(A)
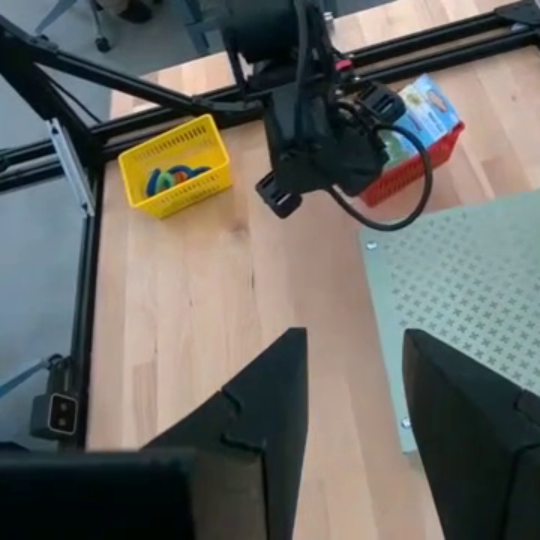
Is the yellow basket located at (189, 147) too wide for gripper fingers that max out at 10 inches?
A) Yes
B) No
B

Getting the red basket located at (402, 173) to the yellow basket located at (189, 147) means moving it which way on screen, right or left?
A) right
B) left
B

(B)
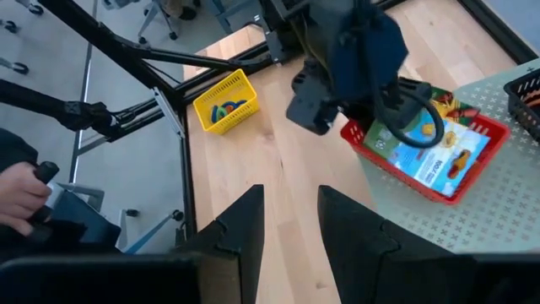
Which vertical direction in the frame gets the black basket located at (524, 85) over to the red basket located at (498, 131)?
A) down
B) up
A

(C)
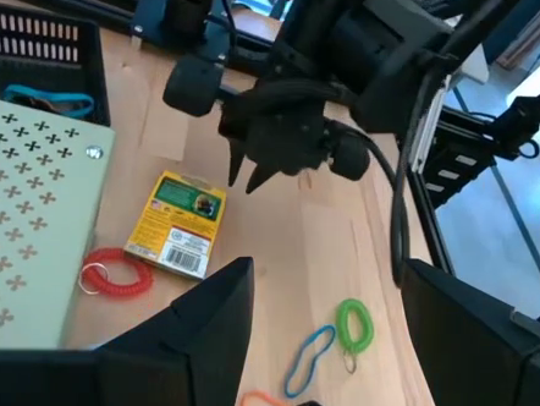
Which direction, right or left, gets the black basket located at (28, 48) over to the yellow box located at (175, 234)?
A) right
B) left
A

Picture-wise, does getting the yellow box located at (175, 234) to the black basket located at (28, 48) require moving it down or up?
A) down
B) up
B

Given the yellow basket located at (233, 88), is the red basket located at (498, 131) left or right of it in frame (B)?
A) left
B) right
B

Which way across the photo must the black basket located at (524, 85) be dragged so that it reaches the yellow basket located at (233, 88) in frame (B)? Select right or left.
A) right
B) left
B

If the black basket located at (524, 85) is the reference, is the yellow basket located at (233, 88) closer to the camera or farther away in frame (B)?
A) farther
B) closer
A

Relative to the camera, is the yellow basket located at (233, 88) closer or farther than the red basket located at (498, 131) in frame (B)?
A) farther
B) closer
A

